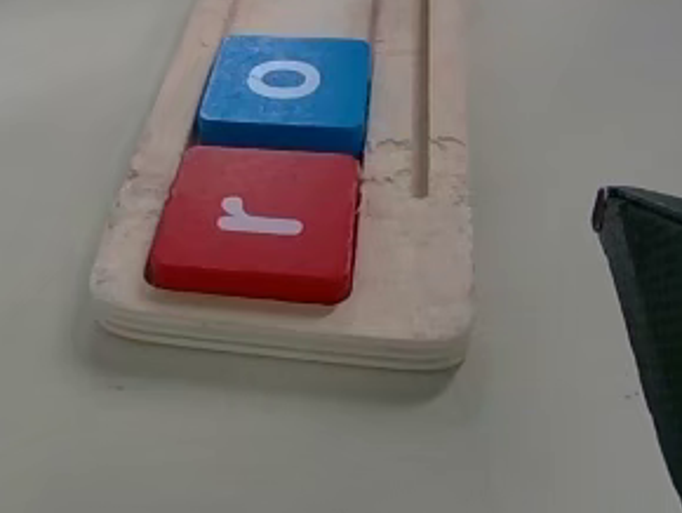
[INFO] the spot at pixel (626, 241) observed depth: 10.2 centimeters.
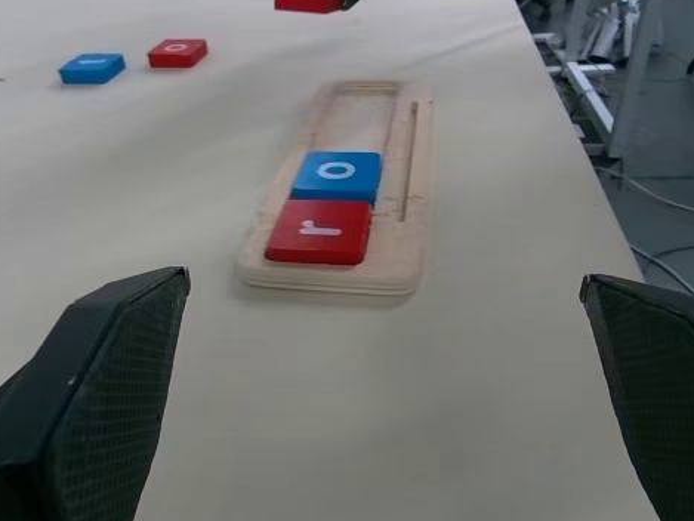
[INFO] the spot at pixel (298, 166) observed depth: 22.6 centimeters.
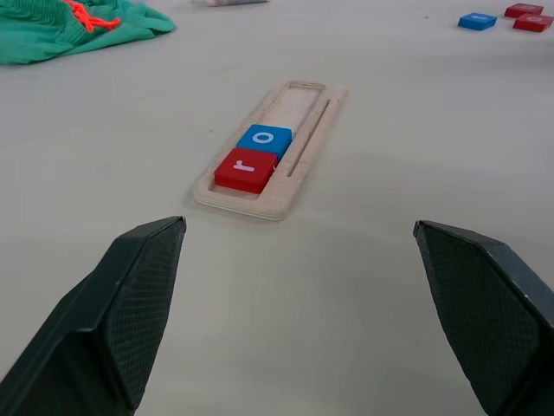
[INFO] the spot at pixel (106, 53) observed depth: 43.8 centimeters.
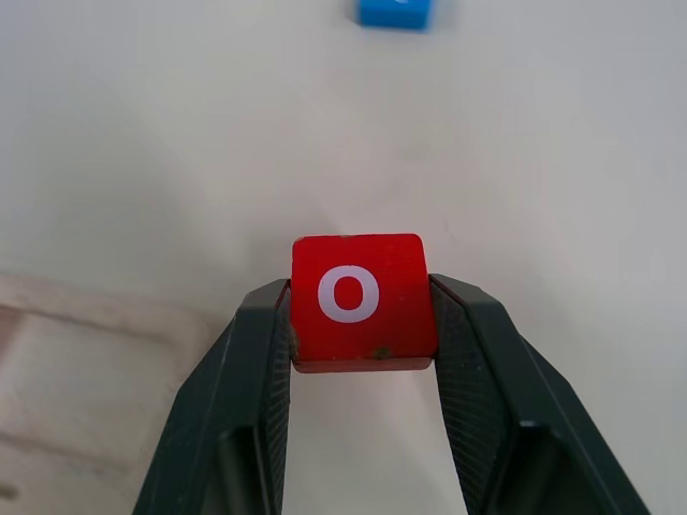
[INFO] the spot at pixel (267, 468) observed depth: 6.3 centimeters.
